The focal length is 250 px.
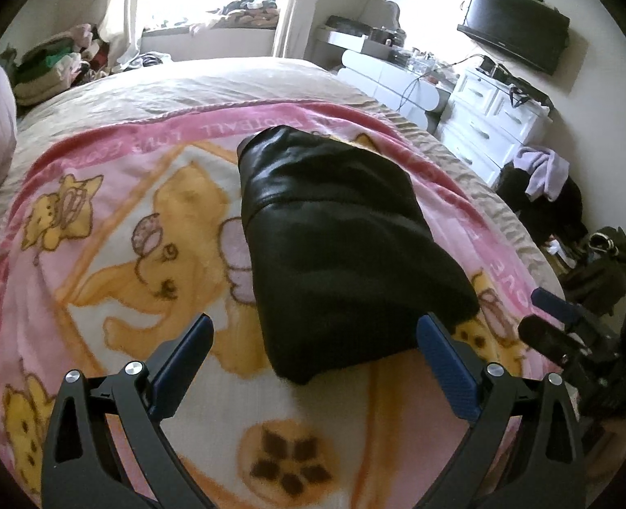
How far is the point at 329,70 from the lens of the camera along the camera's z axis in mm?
2144

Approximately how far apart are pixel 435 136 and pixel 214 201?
4.998 ft

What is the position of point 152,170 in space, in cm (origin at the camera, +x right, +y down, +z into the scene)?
(-28.3, -14.6, 36.0)

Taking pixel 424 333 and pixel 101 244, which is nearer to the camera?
pixel 424 333

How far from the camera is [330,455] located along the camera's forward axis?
0.171 m

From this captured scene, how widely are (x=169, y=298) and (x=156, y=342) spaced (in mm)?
52

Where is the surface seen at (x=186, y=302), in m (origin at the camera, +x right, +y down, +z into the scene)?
(-0.135, 0.051, 0.240)

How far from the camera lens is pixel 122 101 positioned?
577 millimetres

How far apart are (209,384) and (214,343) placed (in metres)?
0.042

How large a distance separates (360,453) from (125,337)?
0.845ft

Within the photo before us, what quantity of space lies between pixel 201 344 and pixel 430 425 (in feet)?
0.795

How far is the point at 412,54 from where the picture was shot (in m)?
1.467

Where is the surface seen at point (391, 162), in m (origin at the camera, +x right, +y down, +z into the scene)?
(0.104, -0.120, 0.304)

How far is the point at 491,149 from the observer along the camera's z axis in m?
1.014

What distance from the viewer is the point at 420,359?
0.246 m

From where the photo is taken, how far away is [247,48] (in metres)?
1.884

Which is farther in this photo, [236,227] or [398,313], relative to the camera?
[236,227]

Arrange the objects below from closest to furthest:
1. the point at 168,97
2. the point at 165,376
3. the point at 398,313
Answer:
the point at 165,376 < the point at 398,313 < the point at 168,97

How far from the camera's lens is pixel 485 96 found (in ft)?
3.046

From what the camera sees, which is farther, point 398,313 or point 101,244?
point 101,244

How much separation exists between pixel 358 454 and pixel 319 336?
132 mm

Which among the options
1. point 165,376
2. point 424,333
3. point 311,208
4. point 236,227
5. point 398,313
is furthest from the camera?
point 236,227

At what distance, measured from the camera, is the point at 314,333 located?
0.552 ft
